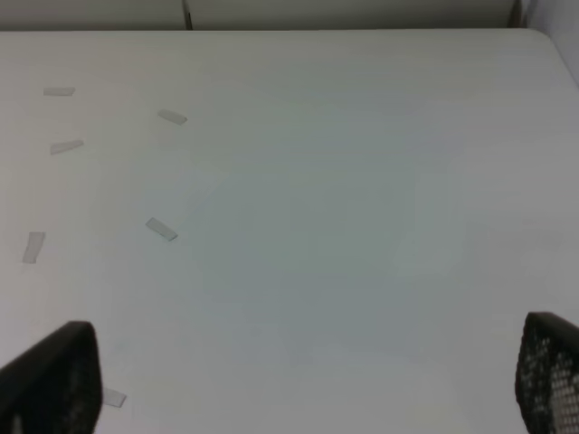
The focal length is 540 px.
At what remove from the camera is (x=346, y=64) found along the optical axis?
0.619 meters

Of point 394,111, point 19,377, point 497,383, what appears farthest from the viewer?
point 394,111

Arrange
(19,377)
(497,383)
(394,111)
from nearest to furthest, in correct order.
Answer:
(19,377), (497,383), (394,111)

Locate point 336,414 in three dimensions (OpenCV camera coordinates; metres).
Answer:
(0.032, 0.128, 0.360)

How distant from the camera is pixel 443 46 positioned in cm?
63.8

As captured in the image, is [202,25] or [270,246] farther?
[202,25]

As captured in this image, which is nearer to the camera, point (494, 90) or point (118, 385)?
point (118, 385)

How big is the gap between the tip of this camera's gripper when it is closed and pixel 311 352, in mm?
277

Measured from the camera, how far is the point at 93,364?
0.383 ft

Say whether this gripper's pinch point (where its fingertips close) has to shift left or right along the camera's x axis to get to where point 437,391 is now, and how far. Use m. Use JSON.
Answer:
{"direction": "right", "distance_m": 0.096}

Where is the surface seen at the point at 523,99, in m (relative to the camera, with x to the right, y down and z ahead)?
(0.244, -0.125, 0.570)

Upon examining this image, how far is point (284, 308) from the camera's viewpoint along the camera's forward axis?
0.412m

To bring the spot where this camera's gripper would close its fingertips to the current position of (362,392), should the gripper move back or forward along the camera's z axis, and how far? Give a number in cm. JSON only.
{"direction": "forward", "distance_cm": 24.9}

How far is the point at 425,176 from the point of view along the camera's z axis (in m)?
0.501

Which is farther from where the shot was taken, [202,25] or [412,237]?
[202,25]

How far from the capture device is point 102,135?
0.547 m

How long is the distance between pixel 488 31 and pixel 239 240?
0.421 m

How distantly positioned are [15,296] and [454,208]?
1.189ft

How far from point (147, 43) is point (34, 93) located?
14.2cm

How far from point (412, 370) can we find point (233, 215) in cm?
19.6

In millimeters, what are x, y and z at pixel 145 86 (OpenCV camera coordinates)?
(-156, -147, 600)

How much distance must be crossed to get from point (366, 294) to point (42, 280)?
252 millimetres

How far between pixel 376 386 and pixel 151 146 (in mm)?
314

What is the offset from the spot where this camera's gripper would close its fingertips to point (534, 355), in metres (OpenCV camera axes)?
(0.046, -0.003, -0.006)

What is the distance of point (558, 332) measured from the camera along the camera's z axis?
0.348 feet

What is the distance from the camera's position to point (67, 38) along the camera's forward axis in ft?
2.186

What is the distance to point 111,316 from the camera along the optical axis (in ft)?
1.347
